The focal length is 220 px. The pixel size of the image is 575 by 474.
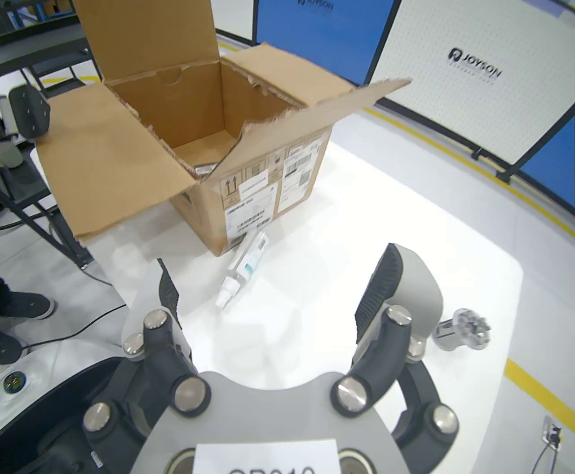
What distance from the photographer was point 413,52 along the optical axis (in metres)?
1.695

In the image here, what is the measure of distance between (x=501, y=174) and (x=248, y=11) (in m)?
3.141

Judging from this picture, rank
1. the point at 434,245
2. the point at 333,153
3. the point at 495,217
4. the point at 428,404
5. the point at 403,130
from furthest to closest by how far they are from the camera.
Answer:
the point at 403,130, the point at 495,217, the point at 333,153, the point at 434,245, the point at 428,404

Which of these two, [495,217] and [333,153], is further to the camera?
[495,217]

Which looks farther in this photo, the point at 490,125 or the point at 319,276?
the point at 490,125

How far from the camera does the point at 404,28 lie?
64.29 inches

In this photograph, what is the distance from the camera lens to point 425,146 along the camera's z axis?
184.0 centimetres

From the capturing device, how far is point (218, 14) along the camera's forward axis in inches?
97.29

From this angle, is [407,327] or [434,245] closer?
[407,327]

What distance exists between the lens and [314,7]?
1.926m

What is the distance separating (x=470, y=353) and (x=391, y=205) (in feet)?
0.946

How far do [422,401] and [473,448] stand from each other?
35.3 centimetres

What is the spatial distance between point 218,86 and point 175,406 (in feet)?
1.880

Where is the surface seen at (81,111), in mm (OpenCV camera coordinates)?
(-250, -163, 254)

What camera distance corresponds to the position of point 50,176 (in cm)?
19.4

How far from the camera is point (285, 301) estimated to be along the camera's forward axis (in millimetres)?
326

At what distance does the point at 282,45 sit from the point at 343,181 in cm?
279.3

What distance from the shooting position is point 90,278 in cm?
92.8

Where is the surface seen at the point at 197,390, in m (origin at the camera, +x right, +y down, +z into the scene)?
(-0.021, 0.039, 0.056)

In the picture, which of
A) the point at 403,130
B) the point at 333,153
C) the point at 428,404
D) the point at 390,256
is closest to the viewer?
the point at 428,404

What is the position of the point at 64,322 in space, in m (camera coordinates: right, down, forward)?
(-0.841, 0.325, 0.812)

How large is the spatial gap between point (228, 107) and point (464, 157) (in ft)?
7.488

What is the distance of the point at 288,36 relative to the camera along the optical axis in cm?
223.3
